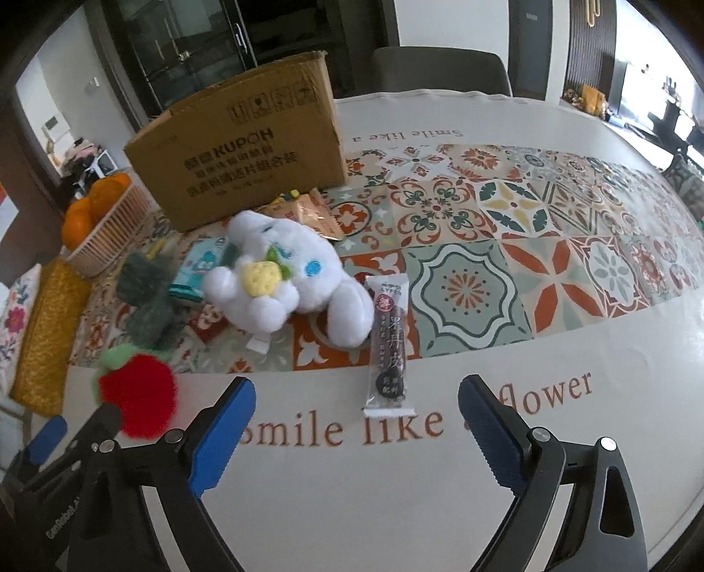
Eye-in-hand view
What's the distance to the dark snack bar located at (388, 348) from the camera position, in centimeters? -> It's about 17.3 centimetres away.
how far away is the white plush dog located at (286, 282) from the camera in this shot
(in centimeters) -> Maybe 16.6 centimetres.
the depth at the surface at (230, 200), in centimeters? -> It's roughly 27.6 centimetres from the lens.
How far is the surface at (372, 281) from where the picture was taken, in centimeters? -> The depth is 20.7 centimetres.
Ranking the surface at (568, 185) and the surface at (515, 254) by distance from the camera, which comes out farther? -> The surface at (568, 185) is further away.
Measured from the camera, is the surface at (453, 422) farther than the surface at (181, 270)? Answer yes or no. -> No
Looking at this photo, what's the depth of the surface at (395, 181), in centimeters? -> 28.5 centimetres or so.
